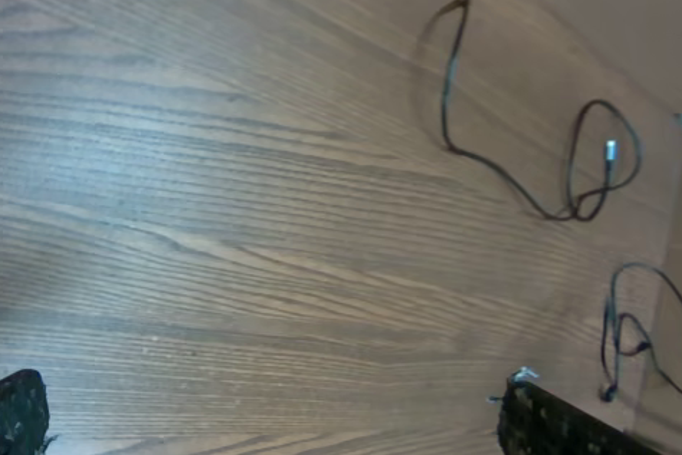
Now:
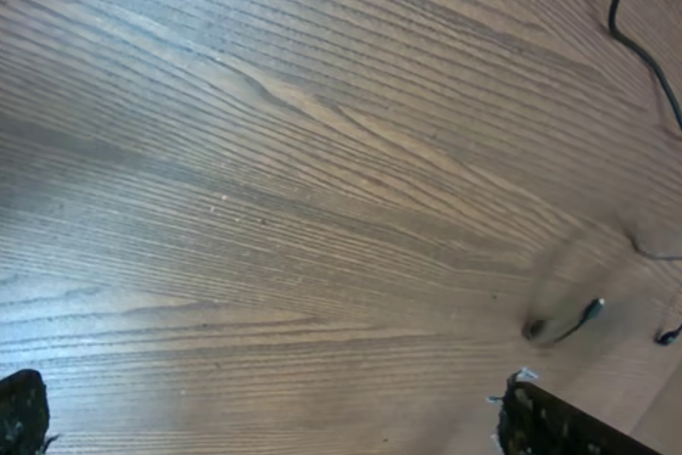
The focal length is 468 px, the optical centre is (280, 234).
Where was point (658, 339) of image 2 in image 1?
[602, 396]
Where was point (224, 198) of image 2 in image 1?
[155, 339]
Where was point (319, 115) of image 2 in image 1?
[226, 255]
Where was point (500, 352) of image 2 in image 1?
[454, 438]
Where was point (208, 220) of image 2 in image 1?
[143, 361]
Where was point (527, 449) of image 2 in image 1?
on the gripper
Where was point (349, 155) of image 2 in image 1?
[260, 283]
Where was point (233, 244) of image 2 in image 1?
[169, 379]
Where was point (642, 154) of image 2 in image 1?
[518, 236]
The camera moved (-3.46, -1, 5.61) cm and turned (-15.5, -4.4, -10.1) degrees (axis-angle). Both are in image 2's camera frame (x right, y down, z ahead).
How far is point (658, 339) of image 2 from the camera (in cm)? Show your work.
Same point in image 1: (602, 396)
Lens distortion: small
Without the rotation = (602, 396) rotated by (15.5, 4.4, 10.1) degrees = (610, 324)
Disparity in x = 610 − 658 = -48 px
Pixels from centre = 610 − 280 = 330 px
Depth = (focal length × move right − pixels from centre × move ahead) / disparity = (468 × (-3.46) − 330 × 5.61) / (-48) = (-1619.28 − 1851.3) / (-48) = -3470.58 / (-48) = 72.3 cm
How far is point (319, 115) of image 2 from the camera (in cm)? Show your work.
Same point in image 1: (226, 255)
Lens distortion: small
Without the rotation = (226, 255) rotated by (15.5, 4.4, 10.1) degrees = (270, 120)
Disparity in x = 270 − 319 = -49 px
Pixels from centre = 270 − 280 = -10 px
Depth = (focal length × move right − pixels from centre × move ahead) / disparity = (468 × (-3.46) − (-10) × 5.61) / (-49) = (-1619.28 − (-56.1)) / (-49) = -1563.18 / (-49) = 31.9 cm
